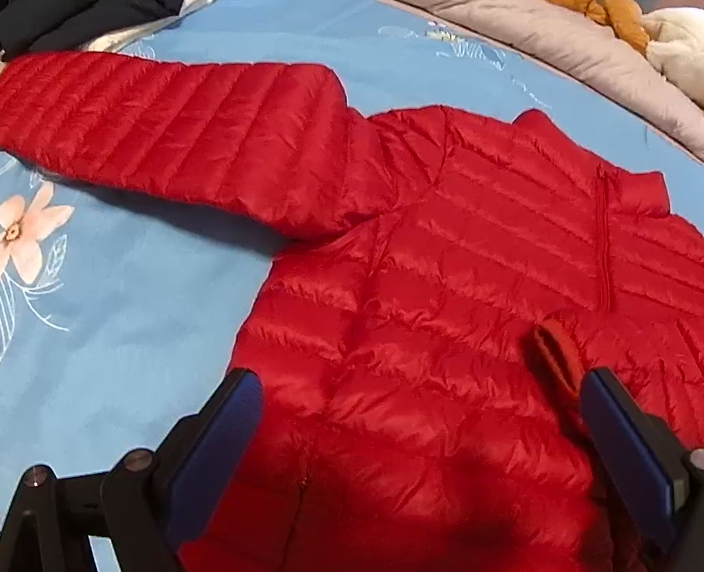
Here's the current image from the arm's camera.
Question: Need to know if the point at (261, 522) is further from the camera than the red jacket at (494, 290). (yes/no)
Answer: No.

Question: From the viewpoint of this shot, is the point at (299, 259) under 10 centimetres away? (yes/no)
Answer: No.

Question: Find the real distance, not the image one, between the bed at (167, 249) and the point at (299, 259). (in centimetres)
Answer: 8.5 centimetres.

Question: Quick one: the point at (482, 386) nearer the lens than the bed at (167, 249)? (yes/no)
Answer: Yes.

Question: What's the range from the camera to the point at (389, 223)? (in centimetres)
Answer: 26.0 centimetres.

